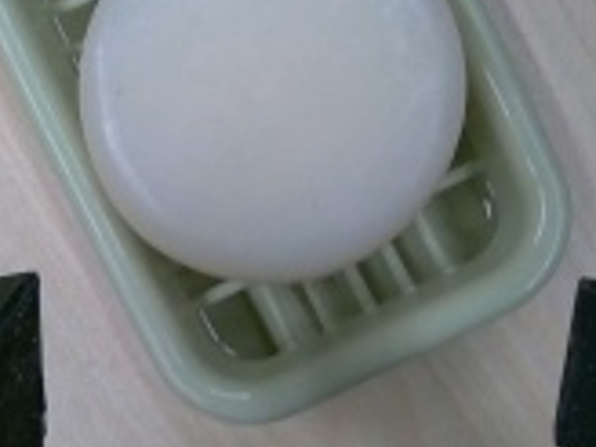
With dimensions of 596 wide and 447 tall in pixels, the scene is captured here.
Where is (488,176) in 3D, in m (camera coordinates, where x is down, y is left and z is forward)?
(-0.009, -0.037, 0.161)

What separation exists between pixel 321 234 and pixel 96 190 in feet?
0.144

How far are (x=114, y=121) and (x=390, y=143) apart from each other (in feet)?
0.149

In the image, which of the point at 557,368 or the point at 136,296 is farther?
the point at 557,368

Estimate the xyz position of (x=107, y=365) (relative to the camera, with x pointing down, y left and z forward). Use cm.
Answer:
(3.3, 4.5, 18.0)

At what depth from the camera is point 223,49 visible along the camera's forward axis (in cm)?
12.9

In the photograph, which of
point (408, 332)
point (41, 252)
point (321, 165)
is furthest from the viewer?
point (41, 252)

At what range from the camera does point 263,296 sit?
0.548 feet

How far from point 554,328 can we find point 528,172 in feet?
0.167

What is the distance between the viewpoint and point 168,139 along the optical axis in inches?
5.09

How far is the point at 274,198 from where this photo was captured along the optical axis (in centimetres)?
13.0

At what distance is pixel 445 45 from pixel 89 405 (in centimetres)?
11.3

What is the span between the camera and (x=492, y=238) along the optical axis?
16.1cm

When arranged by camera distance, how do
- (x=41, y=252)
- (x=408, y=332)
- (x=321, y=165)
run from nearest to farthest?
(x=321, y=165), (x=408, y=332), (x=41, y=252)

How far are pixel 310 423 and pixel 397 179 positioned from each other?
7.4 cm

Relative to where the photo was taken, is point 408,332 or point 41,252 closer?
point 408,332

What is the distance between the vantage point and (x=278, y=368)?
0.154 meters

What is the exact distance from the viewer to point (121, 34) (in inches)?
5.11

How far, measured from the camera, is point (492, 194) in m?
0.161

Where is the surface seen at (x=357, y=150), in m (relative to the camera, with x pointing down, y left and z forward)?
(-0.012, -0.009, 0.130)

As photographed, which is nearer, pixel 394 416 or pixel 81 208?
pixel 81 208

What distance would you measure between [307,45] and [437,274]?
5.9 cm

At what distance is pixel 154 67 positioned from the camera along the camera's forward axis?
12.9 centimetres
